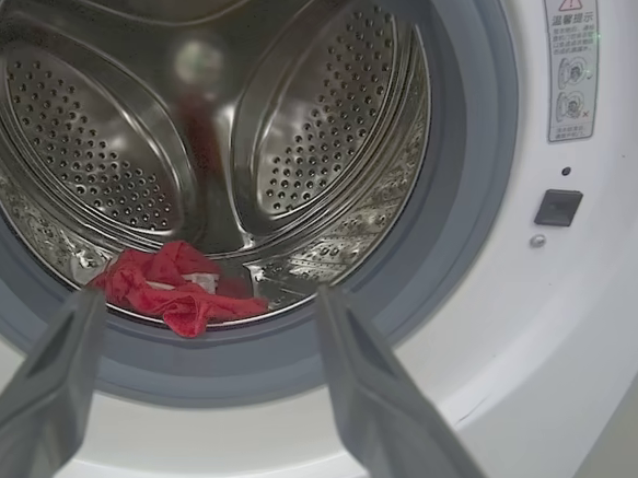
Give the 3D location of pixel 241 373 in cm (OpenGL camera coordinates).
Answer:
(-5.5, -9.6, -37.7)

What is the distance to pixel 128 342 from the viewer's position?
384mm

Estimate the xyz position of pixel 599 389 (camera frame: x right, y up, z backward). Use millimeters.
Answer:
(193, -106, -407)

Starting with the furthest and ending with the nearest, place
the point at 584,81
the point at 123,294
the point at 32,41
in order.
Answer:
the point at 32,41 → the point at 123,294 → the point at 584,81

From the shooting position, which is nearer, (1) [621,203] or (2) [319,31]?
(1) [621,203]

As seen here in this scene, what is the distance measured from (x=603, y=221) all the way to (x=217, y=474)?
31.8 centimetres

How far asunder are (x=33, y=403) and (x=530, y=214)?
1.077ft

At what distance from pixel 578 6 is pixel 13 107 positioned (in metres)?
0.599

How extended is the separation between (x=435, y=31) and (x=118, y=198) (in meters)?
0.509

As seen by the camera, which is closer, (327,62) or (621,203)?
(621,203)

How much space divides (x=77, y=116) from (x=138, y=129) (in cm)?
7.8

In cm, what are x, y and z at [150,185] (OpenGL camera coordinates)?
(-22.3, 7.2, -69.9)

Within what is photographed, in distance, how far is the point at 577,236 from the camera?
1.198 ft

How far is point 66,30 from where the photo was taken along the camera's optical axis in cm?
58.5

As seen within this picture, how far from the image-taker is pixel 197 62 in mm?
636

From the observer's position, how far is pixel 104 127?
65.1cm

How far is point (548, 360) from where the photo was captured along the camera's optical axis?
38.5cm

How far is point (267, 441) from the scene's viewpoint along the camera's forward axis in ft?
1.328

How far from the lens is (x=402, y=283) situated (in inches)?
14.59

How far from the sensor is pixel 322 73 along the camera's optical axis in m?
0.689

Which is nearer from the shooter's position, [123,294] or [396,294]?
[396,294]

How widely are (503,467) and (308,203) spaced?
0.423 meters

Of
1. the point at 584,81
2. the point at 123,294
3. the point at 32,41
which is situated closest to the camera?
the point at 584,81
